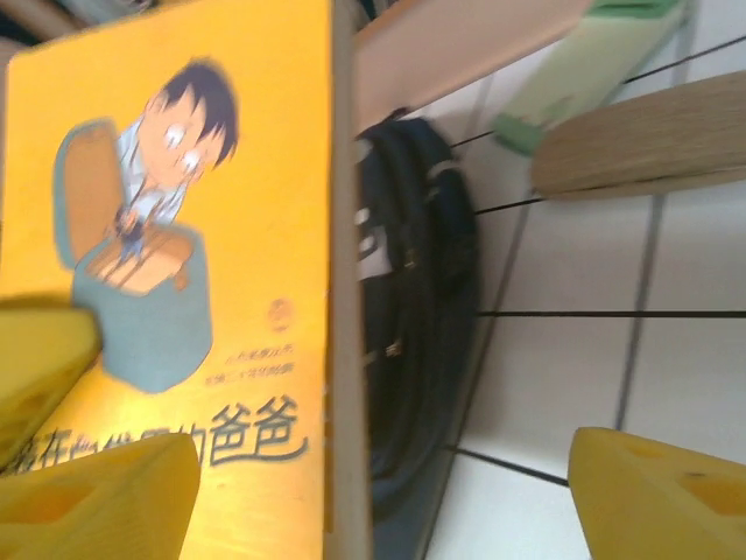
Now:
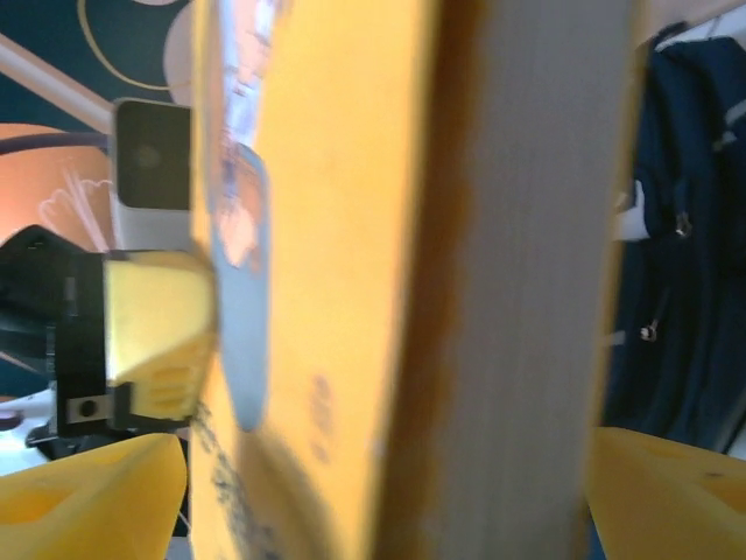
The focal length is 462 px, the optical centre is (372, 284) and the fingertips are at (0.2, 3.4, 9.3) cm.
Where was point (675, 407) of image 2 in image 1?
[415, 410]
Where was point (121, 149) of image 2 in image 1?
out of view
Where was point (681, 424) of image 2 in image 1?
[420, 424]
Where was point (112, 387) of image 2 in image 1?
out of view
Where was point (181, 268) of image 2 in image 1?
out of view
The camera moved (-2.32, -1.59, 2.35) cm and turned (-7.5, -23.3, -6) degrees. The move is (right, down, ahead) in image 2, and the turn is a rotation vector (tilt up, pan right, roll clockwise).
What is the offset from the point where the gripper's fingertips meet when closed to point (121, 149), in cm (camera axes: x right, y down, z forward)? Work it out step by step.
Match in image 1: out of view, so can't triangulate
Estimated depth ~ 17.3 cm
Right of the camera = (x - centre x) * depth / focal length = (121 - 372) * 17.3 / 462 = -9.4 cm
Down from the camera = (y - centre y) * depth / focal length = (149 - 284) * 17.3 / 462 = -5.1 cm
Offset = (right, down, depth) - fingertips = (-9.4, -5.1, 17.3) - (0.2, 3.4, 9.3) = (-9.6, -8.5, 8.0) cm
Between the fingers? no
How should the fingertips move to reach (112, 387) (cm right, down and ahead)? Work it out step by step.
Match in image 1: out of view, so can't triangulate
Estimated depth ~ 11.8 cm
Right of the camera = (x - centre x) * depth / focal length = (112 - 372) * 11.8 / 462 = -6.6 cm
Down from the camera = (y - centre y) * depth / focal length = (387 - 284) * 11.8 / 462 = 2.6 cm
Offset = (right, down, depth) - fingertips = (-6.6, 2.6, 11.8) - (0.2, 3.4, 9.3) = (-6.8, -0.8, 2.5) cm
Between the fingers? no
